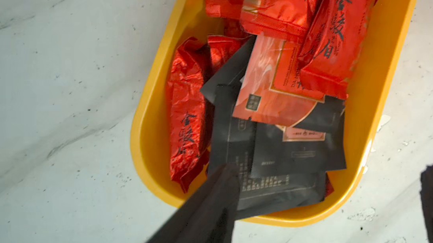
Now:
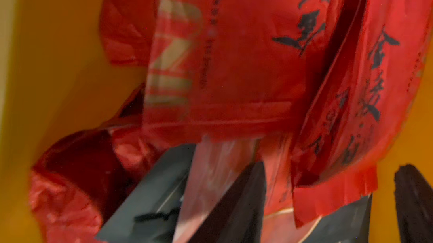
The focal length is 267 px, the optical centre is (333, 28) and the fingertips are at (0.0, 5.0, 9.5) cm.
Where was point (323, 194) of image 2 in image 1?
[316, 76]
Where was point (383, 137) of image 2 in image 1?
[346, 53]
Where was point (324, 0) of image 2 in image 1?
out of view
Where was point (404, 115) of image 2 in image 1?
[357, 47]
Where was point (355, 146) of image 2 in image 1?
[330, 47]
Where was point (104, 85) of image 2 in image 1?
[204, 22]
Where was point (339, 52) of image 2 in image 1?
[322, 1]
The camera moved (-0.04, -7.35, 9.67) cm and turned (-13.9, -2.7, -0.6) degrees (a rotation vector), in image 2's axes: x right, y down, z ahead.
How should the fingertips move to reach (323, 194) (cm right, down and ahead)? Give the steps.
Match in image 1: (316, 76)
Lens distortion: small
Corrected for the turn = (316, 76) rotated by (13.9, 2.7, 0.6) degrees = (329, 11)
Parallax in y = 11 - 194 = -183 px
Pixels from centre = 11 - 28 = -17 px
Depth = (focal length * move down - pixels from centre * move ahead) / parallax = (267 * (-7.35) - (-17) * 9.67) / (-183) = (-1962.45 - (-164.39)) / (-183) = -1798.06 / (-183) = 9.8 cm
Right of the camera ~ -0.4 cm
Down from the camera ~ 5.7 cm
From the fingertips = (right, down, depth) - fingertips = (-0.4, 5.7, 9.8) - (0.0, 5.0, 9.5) = (-0.4, 0.7, 0.3) cm
Is that point where the fingertips would close? yes
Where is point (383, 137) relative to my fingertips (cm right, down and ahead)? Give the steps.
Match in image 1: (346, 53)
Lens distortion: small
Corrected for the turn = (346, 53) rotated by (13.9, 2.7, 0.6) degrees = (359, -12)
Parallax in y = -12 - 137 = -149 px
Pixels from centre = -12 - 28 = -40 px
Depth = (focal length * move down - pixels from centre * move ahead) / parallax = (267 * (-7.35) - (-40) * 9.67) / (-149) = (-1962.45 - (-386.8)) / (-149) = -1575.65 / (-149) = 10.6 cm
Right of the camera ~ 2.0 cm
Down from the camera ~ 4.0 cm
From the fingertips = (right, down, depth) - fingertips = (2.0, 4.0, 10.6) - (0.0, 5.0, 9.5) = (2.0, -1.0, 1.1) cm
Is that point where the fingertips would close? maybe
